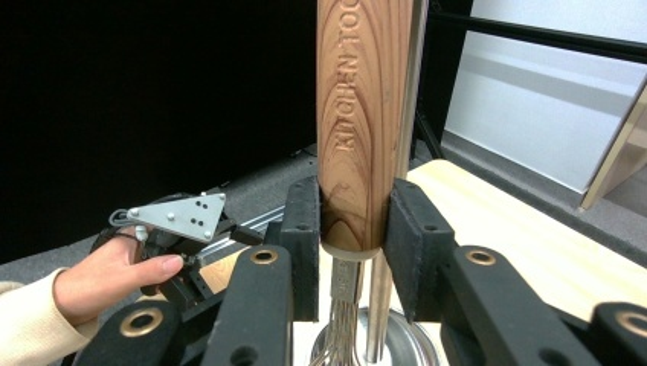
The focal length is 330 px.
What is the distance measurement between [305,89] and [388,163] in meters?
1.48

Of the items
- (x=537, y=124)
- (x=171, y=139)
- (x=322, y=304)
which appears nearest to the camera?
(x=322, y=304)

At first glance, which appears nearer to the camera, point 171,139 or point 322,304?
point 322,304

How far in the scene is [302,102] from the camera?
154.1 cm

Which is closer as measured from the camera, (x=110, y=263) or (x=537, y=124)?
(x=110, y=263)

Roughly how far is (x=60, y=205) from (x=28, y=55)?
506 millimetres

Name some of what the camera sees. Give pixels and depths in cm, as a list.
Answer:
- wooden handle [359, 130]: 8.7 cm

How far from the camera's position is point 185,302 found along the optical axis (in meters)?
0.31

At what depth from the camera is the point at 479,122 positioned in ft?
5.30

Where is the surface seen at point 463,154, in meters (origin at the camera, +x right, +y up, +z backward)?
(0.728, 0.144, -1.719)

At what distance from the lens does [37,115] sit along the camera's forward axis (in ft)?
3.20

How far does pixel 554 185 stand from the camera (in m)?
1.40

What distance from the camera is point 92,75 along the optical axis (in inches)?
39.45

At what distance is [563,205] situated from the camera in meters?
1.38

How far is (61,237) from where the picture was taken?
3.958 feet

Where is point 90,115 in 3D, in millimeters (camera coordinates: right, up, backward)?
(-745, 217, -1056)

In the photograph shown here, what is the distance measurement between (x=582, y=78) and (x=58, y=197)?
1890 millimetres

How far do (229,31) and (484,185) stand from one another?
3.326 feet
